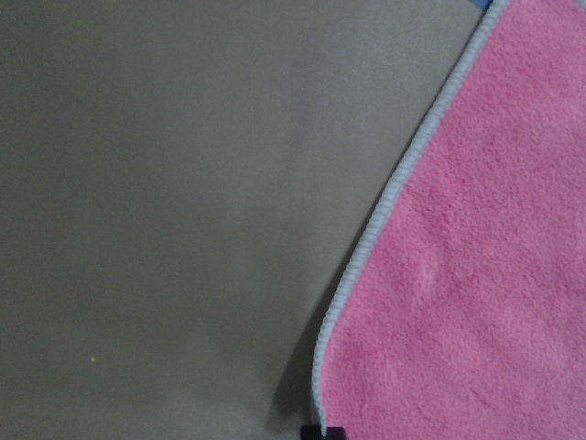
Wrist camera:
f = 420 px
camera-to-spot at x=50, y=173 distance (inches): 5.5
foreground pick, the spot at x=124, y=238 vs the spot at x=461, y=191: spot at x=124, y=238
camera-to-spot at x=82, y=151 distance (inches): 5.6
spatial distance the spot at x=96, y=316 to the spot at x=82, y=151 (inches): 2.2
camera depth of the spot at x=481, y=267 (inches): 7.5
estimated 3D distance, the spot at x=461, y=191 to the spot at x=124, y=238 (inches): 5.5
